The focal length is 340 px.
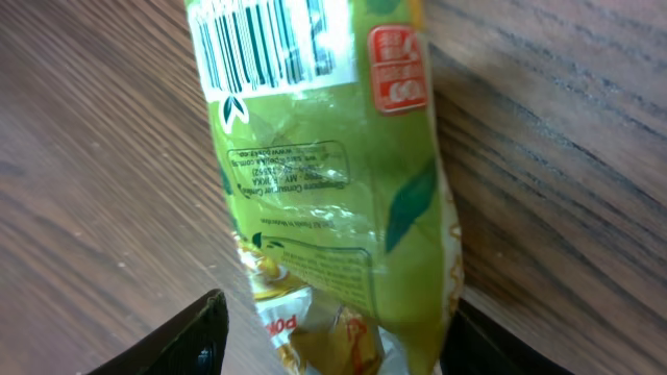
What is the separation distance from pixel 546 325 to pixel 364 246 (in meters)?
0.075

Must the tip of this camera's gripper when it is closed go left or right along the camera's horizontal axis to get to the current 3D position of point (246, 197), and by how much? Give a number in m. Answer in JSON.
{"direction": "left", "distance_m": 0.019}

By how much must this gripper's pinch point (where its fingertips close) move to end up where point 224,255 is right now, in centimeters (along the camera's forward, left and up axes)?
(4.7, 4.4, 0.5)

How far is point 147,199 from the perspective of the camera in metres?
0.154

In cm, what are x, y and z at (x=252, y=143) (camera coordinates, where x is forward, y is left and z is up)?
(7.1, 1.6, 0.9)

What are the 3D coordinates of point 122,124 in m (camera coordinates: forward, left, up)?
(0.153, 0.095, 0.028)

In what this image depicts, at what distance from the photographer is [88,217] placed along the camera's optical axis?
0.557ft

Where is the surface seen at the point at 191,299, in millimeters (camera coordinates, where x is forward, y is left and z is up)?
(152, 63, -51)

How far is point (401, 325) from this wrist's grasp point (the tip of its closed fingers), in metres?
0.029

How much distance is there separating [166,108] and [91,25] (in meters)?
0.057

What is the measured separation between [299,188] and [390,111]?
2.3 cm

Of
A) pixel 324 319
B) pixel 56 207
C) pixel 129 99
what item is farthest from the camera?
pixel 56 207

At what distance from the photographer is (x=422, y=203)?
0.066m

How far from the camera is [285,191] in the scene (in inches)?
2.79

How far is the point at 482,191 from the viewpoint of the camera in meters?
0.104

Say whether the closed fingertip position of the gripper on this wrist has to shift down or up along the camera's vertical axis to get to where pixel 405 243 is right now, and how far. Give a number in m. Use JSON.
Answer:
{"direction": "up", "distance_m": 0.023}

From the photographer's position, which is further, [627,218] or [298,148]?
[627,218]

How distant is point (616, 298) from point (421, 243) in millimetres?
72

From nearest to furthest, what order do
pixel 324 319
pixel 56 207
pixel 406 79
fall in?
1. pixel 406 79
2. pixel 324 319
3. pixel 56 207

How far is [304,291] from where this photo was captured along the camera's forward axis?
83mm

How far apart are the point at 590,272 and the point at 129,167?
181 mm

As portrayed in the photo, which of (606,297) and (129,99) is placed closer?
(606,297)

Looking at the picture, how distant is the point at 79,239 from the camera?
0.174 metres

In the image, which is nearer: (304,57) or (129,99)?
(304,57)

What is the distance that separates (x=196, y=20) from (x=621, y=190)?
0.376ft

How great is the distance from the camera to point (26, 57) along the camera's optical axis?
0.560 feet

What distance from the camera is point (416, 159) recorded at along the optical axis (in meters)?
0.064
